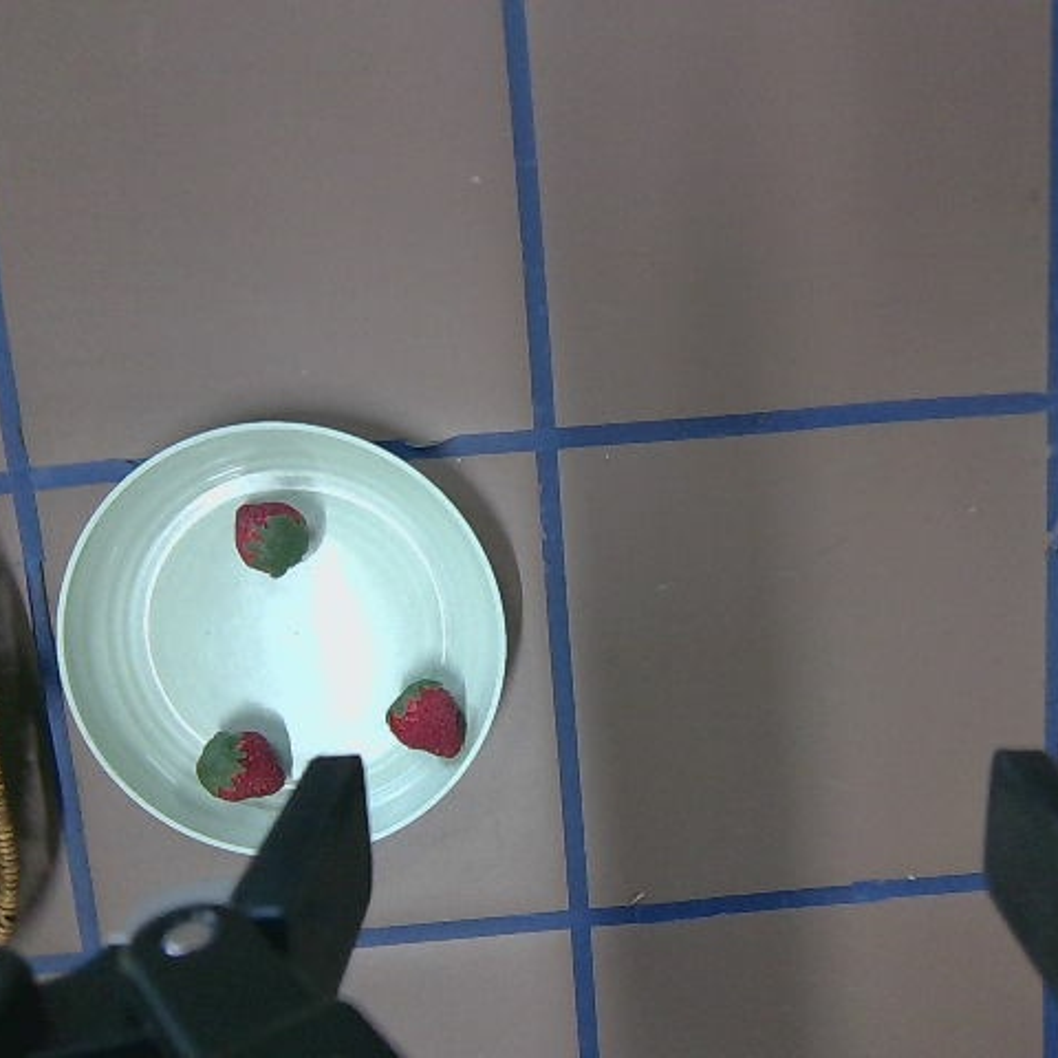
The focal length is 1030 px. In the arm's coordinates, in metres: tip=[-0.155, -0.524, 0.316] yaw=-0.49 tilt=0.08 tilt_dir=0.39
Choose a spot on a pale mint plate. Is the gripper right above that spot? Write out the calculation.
Pale mint plate: at (184, 644)
Where the gripper would land: (607, 511)
Error right in the picture ≈ -0.194 m
Error up in the picture ≈ -0.056 m
Picture right, in the arm's axes = (cos(yaw), sin(yaw)) = (cos(-0.49), sin(-0.49)) = (0.882, -0.471)
Picture up, in the arm's axes = (-sin(yaw), cos(yaw)) = (0.471, 0.882)
Move = error right × picture right + error up × picture up = -0.194 × (0.882, -0.471) + (-0.056) × (0.471, 0.882) = (-0.197, 0.042) m
Goal = tip + move = (-0.155, -0.524) + (-0.197, 0.042) = (-0.352, -0.482) m
Distance to move = √((-0.197)² + 0.042²) = 0.201 m
Lined up (within 0.02 m)? 0.201 ≥ 0.02, so no
